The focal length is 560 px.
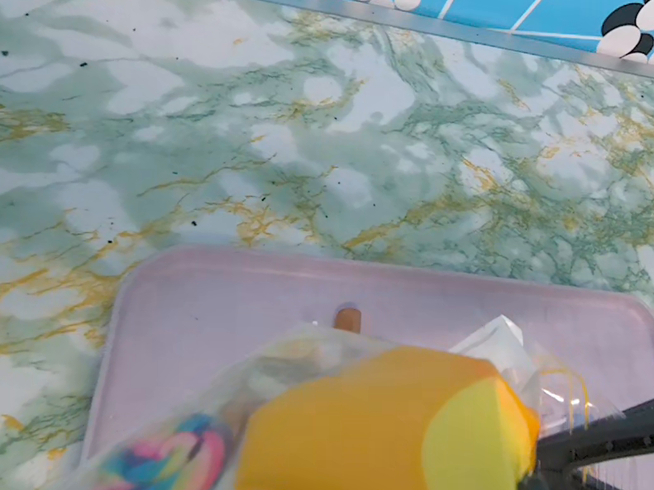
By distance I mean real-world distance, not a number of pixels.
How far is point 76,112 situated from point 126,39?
0.059 m

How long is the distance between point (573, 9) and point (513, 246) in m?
0.279

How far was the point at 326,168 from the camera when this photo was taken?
1.322 ft

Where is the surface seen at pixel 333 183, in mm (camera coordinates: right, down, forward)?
(8, -41, 400)

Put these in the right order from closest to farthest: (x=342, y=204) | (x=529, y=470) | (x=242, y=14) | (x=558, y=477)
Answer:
(x=529, y=470) → (x=558, y=477) → (x=342, y=204) → (x=242, y=14)

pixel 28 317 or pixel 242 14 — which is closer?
pixel 28 317

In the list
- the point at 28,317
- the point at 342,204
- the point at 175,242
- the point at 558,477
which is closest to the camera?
the point at 558,477

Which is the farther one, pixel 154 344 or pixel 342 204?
pixel 342 204

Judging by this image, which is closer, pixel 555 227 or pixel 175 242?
pixel 175 242

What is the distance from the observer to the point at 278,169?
0.392 m

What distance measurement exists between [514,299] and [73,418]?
0.266 metres

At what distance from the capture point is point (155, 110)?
0.385 meters

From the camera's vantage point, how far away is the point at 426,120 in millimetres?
445

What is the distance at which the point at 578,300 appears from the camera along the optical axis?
1.359 ft

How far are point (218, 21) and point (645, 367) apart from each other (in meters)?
0.409

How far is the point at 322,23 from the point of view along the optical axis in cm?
45.0

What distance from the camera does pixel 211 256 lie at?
0.353 metres

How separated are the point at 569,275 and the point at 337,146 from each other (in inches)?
8.20

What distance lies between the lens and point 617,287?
43.6 centimetres

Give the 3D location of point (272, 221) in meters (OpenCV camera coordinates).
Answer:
(-0.029, -0.015, 0.378)

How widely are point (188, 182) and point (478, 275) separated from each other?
0.194 meters

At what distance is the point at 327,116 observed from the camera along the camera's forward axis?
0.418 metres

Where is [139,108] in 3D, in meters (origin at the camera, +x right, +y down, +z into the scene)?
(-0.106, -0.080, 0.382)
